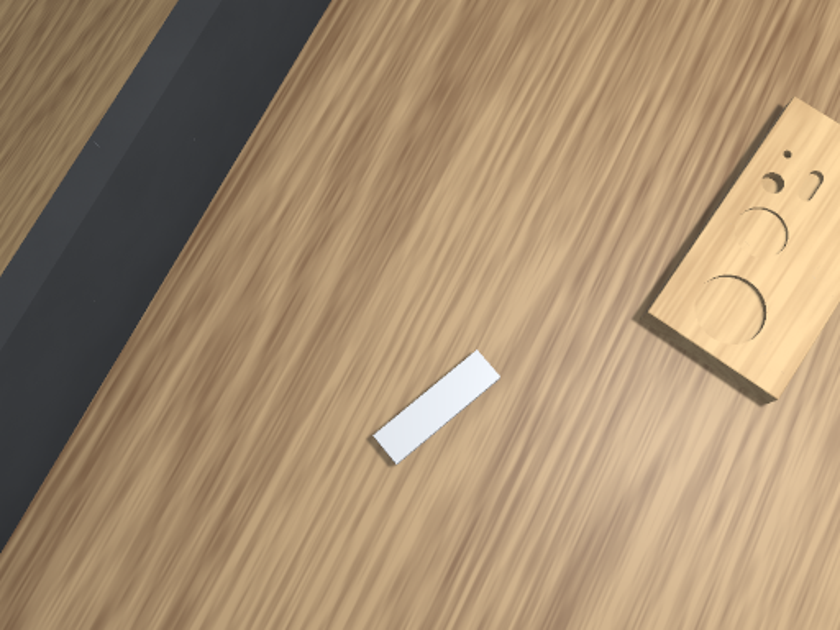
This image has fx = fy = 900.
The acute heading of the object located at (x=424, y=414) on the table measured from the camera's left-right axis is 40 degrees.
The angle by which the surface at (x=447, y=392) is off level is 0 degrees.
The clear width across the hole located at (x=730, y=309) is 4cm.
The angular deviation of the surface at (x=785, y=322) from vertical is 90 degrees.
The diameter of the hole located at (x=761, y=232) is 3cm.
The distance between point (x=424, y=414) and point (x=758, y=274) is 22cm.
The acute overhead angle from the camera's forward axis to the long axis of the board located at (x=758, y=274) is 34 degrees.
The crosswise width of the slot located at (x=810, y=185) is 1cm.
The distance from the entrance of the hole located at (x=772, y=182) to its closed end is 1cm.
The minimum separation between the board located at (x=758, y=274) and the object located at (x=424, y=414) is 10cm.
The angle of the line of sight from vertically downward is 14 degrees.
